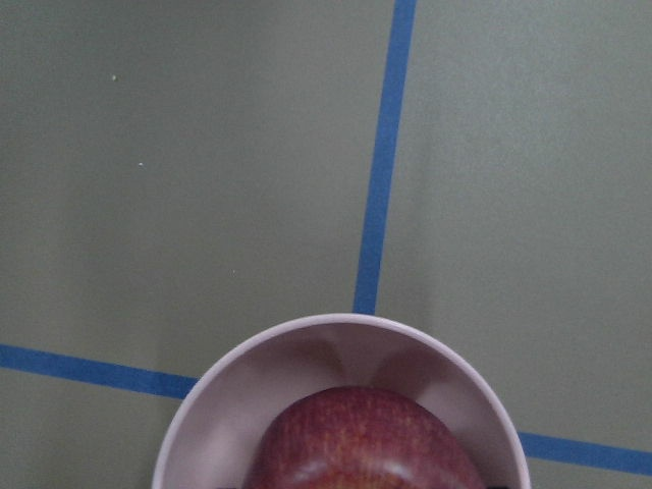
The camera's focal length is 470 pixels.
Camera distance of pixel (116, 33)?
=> It's roughly 0.222 meters from the lens.
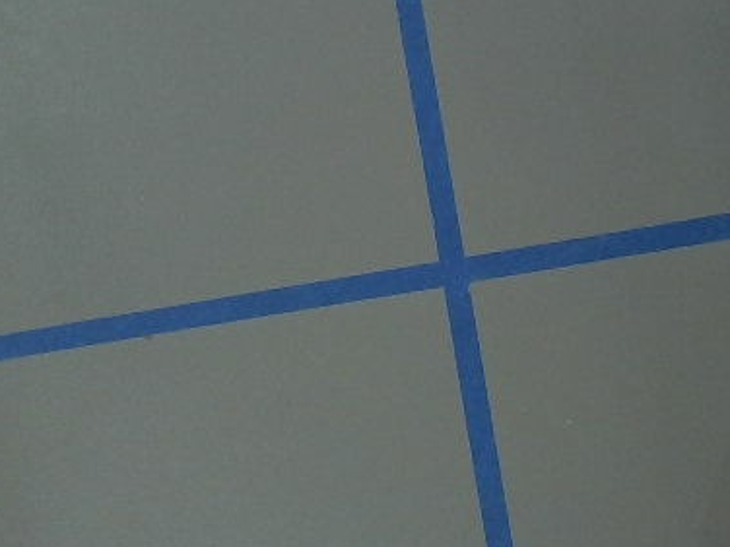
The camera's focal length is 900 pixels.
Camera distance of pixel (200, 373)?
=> It's roughly 0.362 meters from the lens.
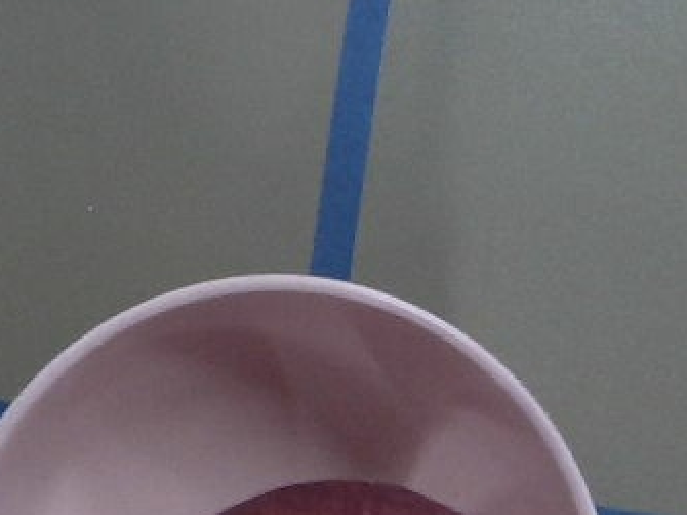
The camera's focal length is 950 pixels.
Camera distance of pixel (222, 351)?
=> It's roughly 0.199 meters from the lens.
